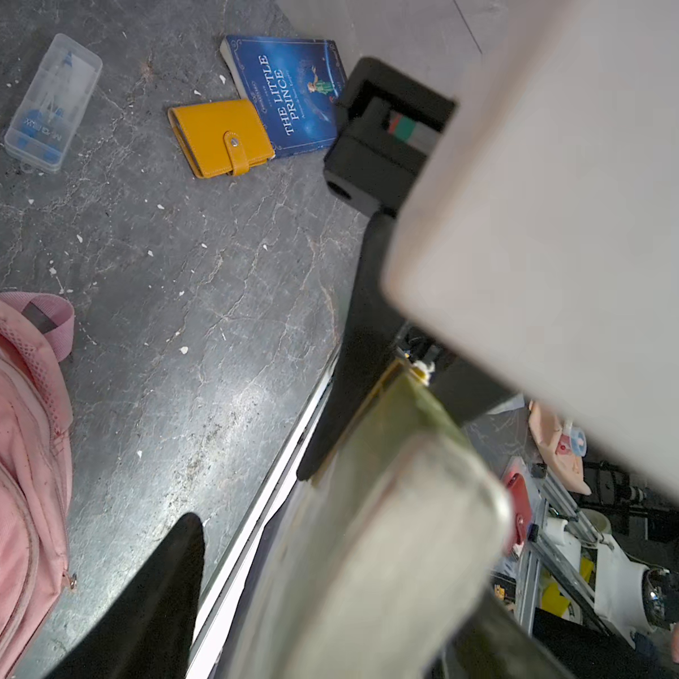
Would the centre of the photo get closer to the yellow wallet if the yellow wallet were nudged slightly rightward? yes
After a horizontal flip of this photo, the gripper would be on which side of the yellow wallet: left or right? left
